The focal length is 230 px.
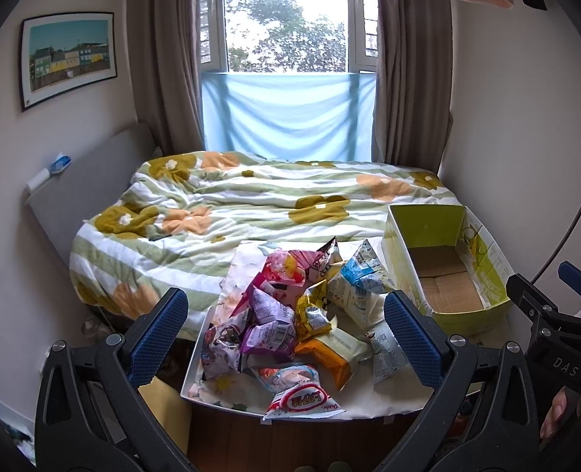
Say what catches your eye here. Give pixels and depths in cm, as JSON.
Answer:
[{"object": "flowered duvet", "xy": [249, 205], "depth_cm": 108.3}, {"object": "empty green cardboard box", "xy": [449, 265], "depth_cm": 51.0}]

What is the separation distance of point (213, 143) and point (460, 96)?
1.694 m

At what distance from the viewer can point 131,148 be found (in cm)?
110.1

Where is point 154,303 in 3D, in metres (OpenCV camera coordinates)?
(-0.470, 0.238, 0.686)

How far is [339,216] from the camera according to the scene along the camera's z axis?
0.965 m

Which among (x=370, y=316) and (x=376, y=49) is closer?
(x=370, y=316)

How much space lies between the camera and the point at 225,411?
0.958 feet

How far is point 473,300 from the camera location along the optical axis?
41.4 cm

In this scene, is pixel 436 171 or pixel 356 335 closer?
pixel 356 335

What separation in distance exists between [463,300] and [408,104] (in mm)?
1290

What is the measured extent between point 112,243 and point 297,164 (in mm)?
1080

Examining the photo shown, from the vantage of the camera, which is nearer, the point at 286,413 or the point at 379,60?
the point at 286,413

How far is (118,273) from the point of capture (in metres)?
0.700

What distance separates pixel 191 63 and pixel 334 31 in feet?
3.016

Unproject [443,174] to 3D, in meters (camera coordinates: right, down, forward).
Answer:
(1.094, -0.424, 1.353)

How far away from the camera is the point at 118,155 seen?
1000 millimetres

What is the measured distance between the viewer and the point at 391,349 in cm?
30.3

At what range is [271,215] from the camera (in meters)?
1.007
